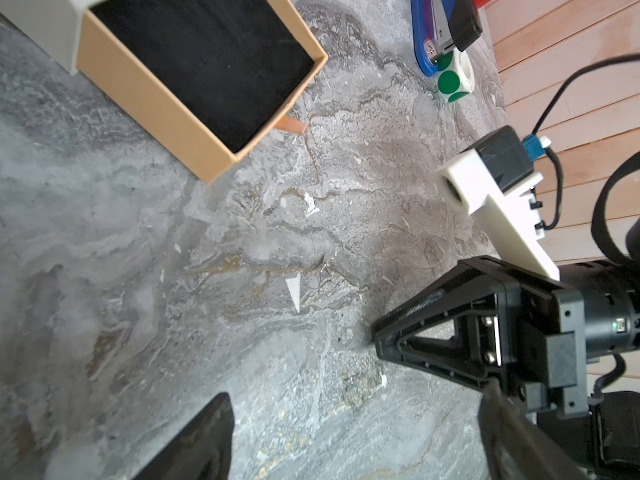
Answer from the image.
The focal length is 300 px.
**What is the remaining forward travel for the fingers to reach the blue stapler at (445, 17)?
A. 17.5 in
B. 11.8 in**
B.

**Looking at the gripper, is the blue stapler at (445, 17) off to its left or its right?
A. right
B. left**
A.

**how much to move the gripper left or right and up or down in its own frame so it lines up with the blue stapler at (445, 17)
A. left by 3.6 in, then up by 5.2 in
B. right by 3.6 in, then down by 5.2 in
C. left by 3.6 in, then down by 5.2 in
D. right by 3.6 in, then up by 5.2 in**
D.

